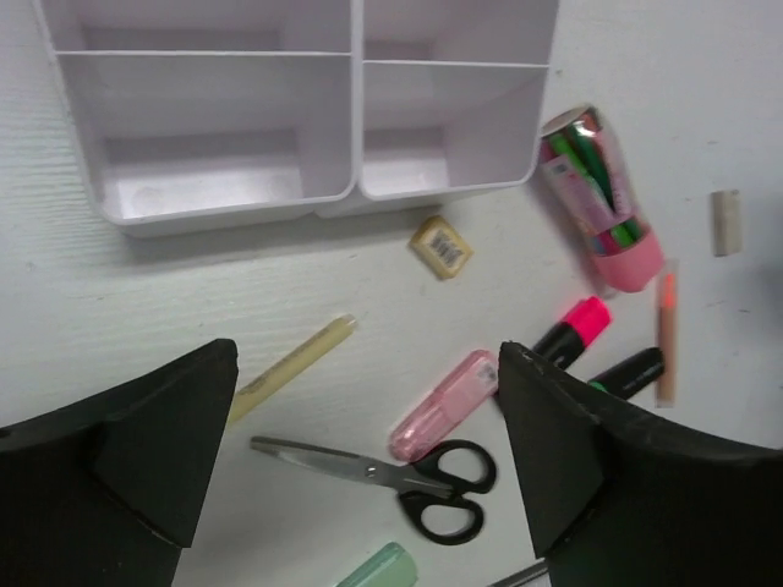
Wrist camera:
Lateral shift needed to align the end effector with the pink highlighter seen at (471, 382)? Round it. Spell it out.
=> right: six centimetres
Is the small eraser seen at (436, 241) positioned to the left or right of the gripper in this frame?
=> right
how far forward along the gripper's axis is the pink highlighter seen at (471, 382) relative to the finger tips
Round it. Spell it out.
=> seven centimetres
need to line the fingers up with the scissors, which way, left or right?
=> right
